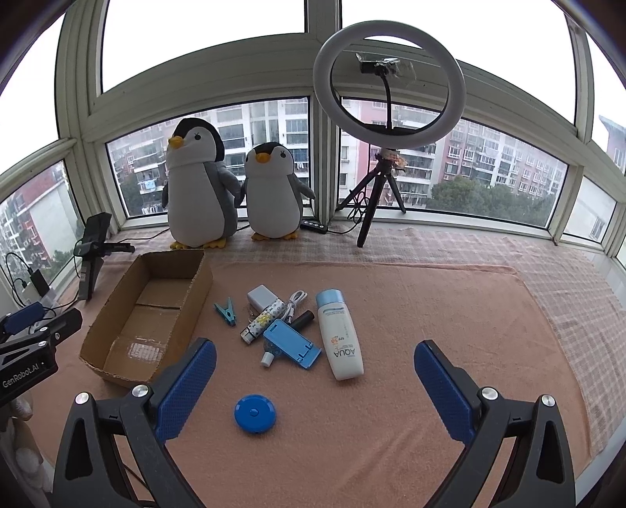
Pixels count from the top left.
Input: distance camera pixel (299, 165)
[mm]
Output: 554 mm, roughly.
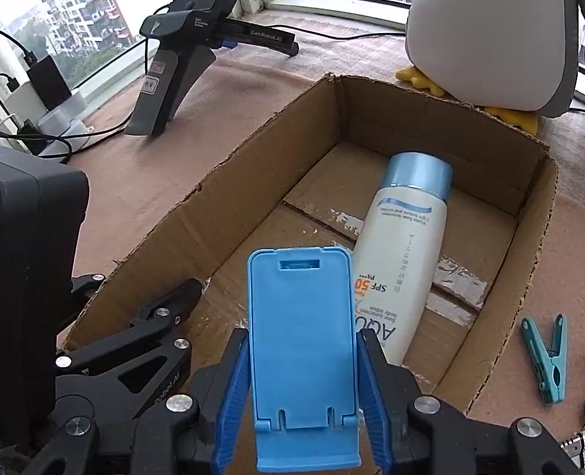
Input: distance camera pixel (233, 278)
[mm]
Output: 224 mm, roughly.
